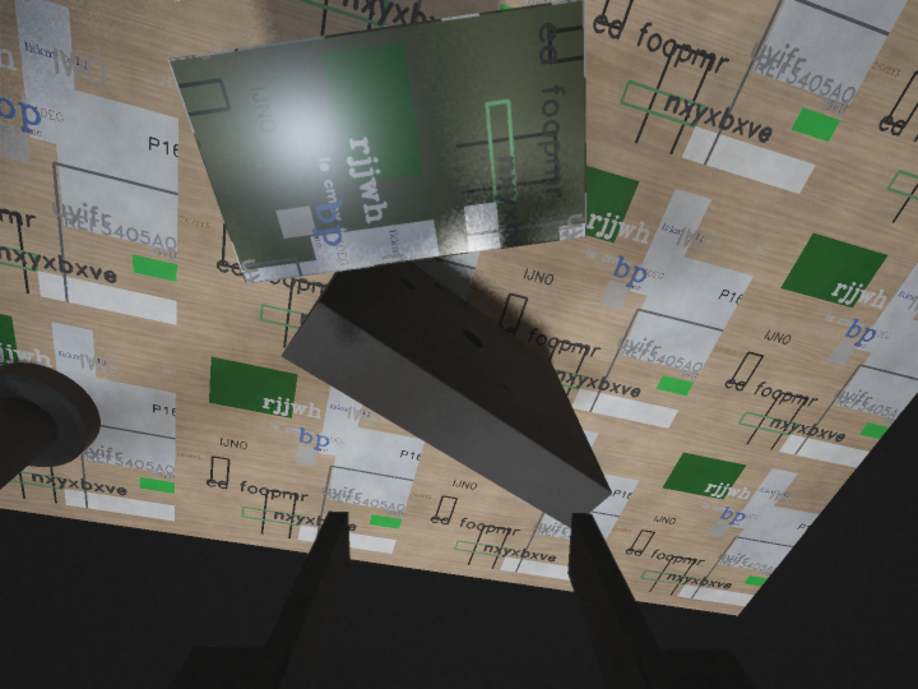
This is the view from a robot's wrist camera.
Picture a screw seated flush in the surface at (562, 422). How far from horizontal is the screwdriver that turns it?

0 deg.

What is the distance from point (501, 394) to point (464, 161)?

14 cm.

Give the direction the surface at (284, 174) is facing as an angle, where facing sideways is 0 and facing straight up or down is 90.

90 deg.

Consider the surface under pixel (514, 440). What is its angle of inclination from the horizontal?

0 deg.

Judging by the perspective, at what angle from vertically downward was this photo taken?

26 deg.

